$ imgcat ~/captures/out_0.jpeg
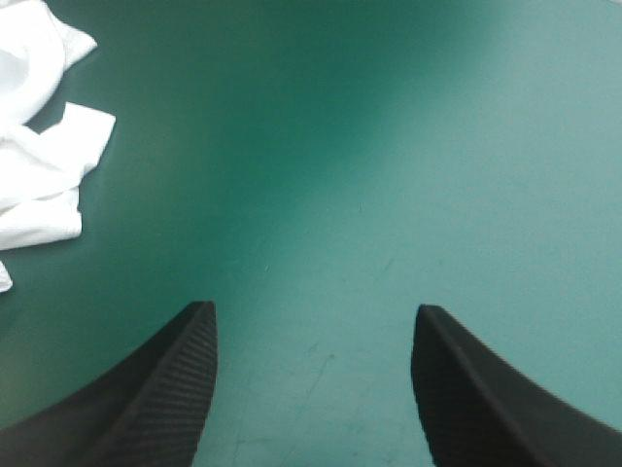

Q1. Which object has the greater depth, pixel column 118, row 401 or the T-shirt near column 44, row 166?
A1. The T-shirt near column 44, row 166

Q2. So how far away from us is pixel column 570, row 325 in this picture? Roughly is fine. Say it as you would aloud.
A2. Thirteen inches

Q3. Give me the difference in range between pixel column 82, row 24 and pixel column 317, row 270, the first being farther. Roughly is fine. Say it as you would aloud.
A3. Six inches

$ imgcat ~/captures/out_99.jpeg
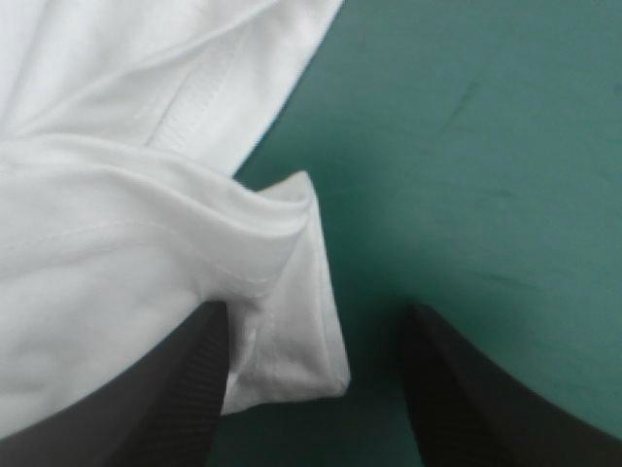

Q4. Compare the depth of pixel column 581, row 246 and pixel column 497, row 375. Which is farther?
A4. Pixel column 581, row 246

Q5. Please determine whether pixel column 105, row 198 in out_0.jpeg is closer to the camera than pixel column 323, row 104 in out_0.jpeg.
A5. Yes

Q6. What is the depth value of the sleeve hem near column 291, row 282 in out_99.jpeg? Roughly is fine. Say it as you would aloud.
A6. Five inches

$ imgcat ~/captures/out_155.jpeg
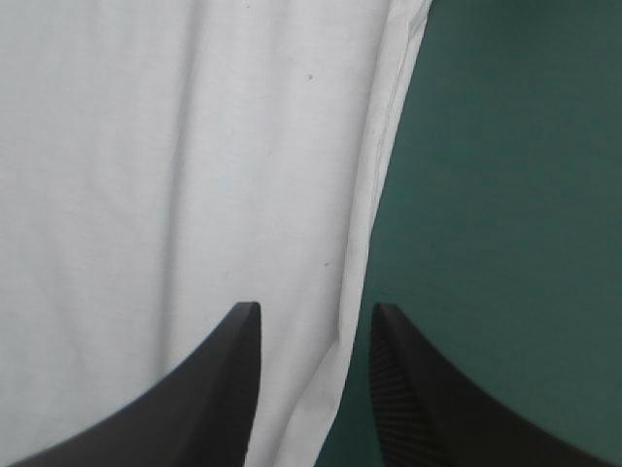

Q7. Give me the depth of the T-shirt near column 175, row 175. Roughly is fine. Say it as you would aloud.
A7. Eleven inches

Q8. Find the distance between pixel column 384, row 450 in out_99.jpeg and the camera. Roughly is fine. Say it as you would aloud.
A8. Five inches

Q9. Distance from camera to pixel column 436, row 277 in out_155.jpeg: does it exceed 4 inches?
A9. Yes

